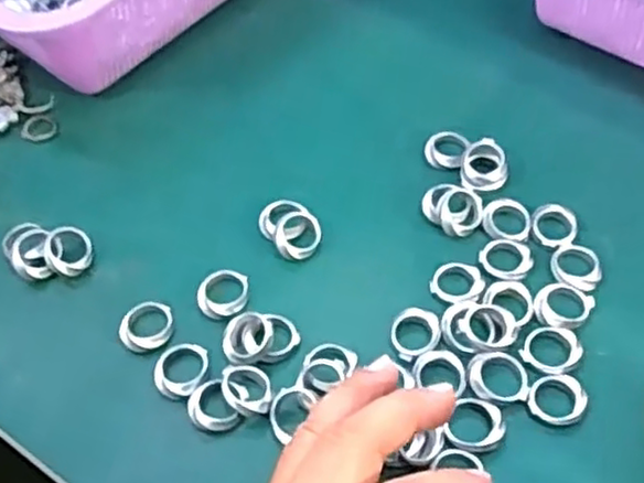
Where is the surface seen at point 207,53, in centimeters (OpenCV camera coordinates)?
(-7.0, -11.5, 46.4)

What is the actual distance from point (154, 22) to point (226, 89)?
62 mm

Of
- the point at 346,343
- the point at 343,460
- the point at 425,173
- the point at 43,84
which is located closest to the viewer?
the point at 343,460

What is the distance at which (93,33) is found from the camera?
1.359ft

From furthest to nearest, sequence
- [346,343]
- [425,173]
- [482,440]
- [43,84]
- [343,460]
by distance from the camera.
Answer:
[43,84] > [425,173] > [346,343] > [482,440] > [343,460]

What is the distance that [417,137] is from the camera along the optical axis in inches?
16.34

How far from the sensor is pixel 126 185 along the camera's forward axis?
0.41 meters

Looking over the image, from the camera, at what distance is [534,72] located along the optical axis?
435mm

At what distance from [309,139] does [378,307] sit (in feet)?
0.36

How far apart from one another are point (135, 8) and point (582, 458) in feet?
1.09

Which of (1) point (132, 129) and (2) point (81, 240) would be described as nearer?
(2) point (81, 240)

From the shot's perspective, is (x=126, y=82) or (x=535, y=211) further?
(x=126, y=82)

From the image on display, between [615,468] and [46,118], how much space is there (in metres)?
0.34

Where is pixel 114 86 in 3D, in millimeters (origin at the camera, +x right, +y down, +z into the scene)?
(-123, -92, 445)

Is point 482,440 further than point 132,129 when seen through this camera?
No

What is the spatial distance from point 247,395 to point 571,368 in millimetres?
141

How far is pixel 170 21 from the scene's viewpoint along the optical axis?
46.2 cm

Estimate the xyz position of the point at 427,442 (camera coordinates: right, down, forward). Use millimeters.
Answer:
(44, 83, 317)

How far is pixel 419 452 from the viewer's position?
31.4 centimetres

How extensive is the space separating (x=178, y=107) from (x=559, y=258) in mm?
227

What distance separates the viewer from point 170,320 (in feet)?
1.16

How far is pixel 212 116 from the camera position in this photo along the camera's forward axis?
0.43 metres

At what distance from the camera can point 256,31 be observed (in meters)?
0.47
